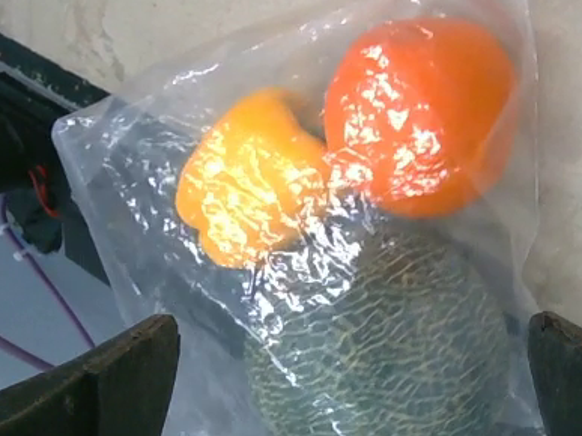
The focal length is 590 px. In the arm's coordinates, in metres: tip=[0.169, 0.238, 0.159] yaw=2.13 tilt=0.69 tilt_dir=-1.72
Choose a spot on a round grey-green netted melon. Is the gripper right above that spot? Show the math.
Round grey-green netted melon: at (378, 366)
Spot straight below the gripper: (532, 168)
Offset right in the picture: about -0.020 m
Offset up in the picture: about -0.052 m
Picture right, in the arm's axes = (cos(yaw), sin(yaw)) = (cos(2.13), sin(2.13)) = (-0.531, 0.848)
Picture up, in the arm's axes = (-sin(yaw), cos(yaw)) = (-0.848, -0.531)
Move = offset right * picture right + offset up * picture up = -0.020 * (-0.531, 0.848) + (-0.052) * (-0.848, -0.531) = (0.055, 0.011) m
New position = tip + move = (0.169, 0.238) + (0.055, 0.011) = (0.224, 0.249) m
Length of the move = sqrt(0.055^2 + 0.011^2) = 0.056 m
Lined up (within 0.02 m)? 0.056 >= 0.02, so no
